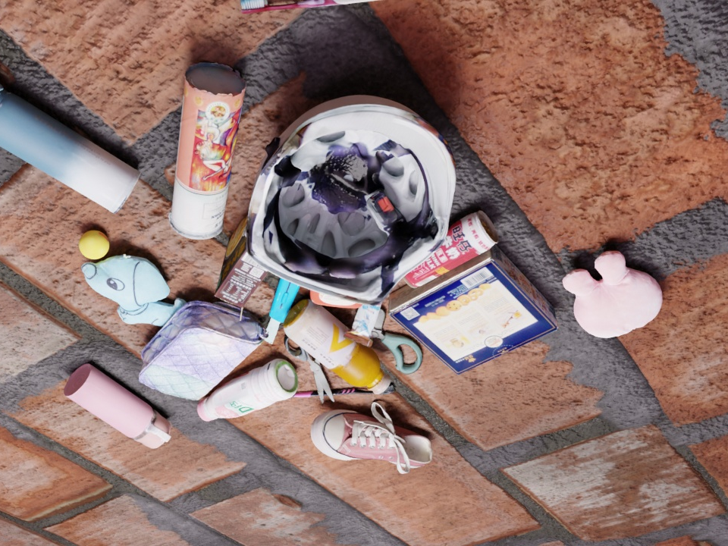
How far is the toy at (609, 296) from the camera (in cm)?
98.3
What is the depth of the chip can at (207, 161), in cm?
84.2
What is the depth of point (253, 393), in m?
1.147
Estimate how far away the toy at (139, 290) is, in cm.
102.7
